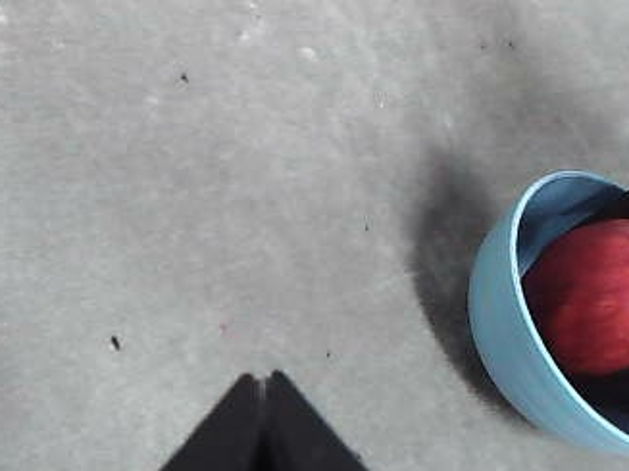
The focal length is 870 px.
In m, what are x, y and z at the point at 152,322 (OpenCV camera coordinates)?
(-0.059, 0.032, 0.321)

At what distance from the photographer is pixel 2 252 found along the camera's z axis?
0.988 feet

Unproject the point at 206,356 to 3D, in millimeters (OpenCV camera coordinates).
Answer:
(-40, 45, 327)

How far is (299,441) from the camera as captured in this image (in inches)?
3.87

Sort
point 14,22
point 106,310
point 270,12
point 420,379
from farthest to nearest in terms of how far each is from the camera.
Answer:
point 270,12, point 420,379, point 14,22, point 106,310

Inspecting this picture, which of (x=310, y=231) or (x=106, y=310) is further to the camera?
(x=310, y=231)

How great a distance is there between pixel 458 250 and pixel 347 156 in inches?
2.73

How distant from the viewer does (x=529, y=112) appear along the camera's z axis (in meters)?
0.489

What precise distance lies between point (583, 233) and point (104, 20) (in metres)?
0.221

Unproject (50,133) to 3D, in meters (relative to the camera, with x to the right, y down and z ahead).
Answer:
(-0.101, -0.039, 0.329)

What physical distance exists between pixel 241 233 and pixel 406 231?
0.087 meters

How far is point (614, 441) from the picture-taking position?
1.099 ft

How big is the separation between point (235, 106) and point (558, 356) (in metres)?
0.171

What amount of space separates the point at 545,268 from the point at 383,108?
0.113 m

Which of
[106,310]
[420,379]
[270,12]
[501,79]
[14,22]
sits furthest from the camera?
[501,79]

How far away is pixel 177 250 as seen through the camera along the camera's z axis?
0.338m

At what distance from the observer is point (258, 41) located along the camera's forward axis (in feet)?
1.329

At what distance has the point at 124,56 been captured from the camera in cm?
36.1

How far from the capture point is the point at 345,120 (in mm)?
414

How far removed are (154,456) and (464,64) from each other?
28.0 cm

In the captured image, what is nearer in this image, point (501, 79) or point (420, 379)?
point (420, 379)

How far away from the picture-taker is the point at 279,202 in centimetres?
37.3

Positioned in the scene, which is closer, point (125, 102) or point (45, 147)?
point (45, 147)
